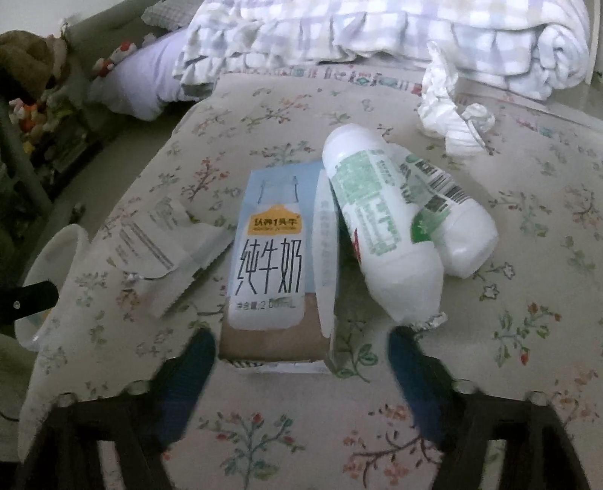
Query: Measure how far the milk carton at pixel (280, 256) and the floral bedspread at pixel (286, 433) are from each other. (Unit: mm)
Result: roughly 86 mm
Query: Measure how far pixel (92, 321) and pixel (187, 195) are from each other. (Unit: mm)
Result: roughly 139 mm
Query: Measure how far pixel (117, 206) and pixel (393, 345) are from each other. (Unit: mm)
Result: roughly 296 mm
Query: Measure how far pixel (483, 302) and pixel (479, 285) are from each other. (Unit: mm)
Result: roughly 11 mm
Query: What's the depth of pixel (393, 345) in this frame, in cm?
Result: 10.0 cm or so.
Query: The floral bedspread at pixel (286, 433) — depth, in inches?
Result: It's roughly 4.3 in from the lens.
